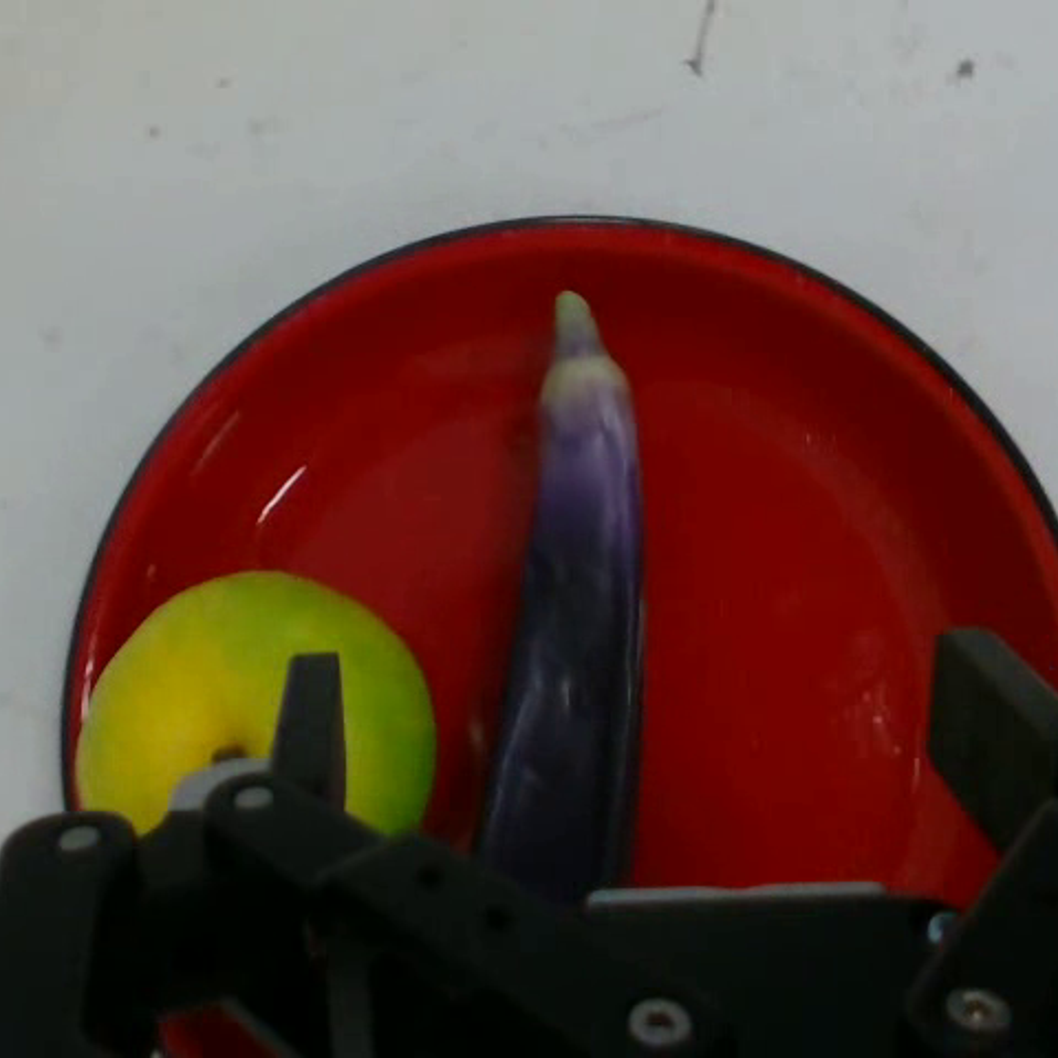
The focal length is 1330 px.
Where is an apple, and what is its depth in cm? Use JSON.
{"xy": [228, 706], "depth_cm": 29.7}
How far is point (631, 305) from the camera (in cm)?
35.7
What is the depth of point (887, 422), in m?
0.333
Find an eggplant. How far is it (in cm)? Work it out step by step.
Pixel: (574, 640)
Edges: (521, 590), (639, 607)
Apparent size = √((639 − 521)² + (607 − 590)²) = 119 px
Real size ≈ 3.0 cm
Distance = focal length × real size / apparent size = 1330 × 3.0 / 119 = 33.5 cm
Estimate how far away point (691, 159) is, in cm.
38.7
